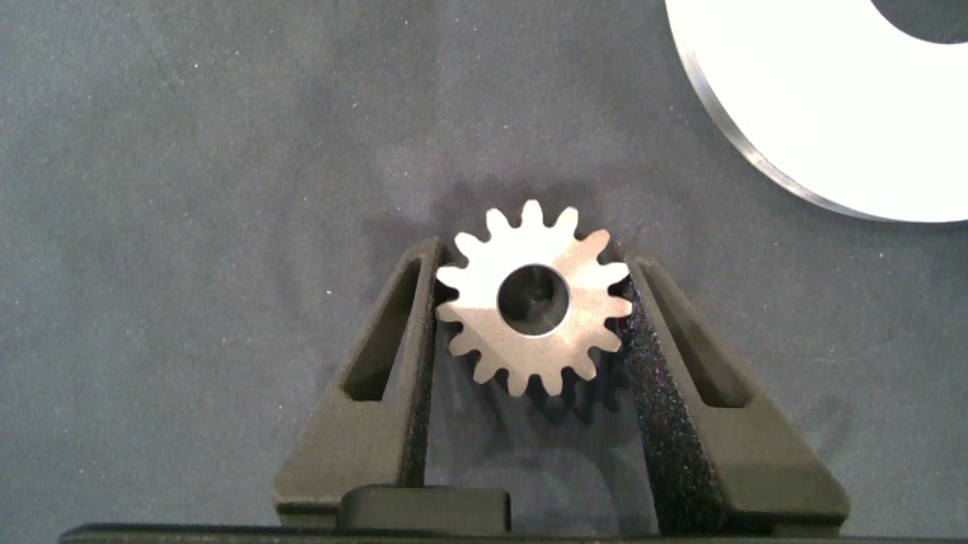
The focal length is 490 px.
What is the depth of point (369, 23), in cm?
12.3
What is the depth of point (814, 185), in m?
0.12
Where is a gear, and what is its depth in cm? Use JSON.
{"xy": [536, 302], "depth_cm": 12.3}
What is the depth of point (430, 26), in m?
0.12
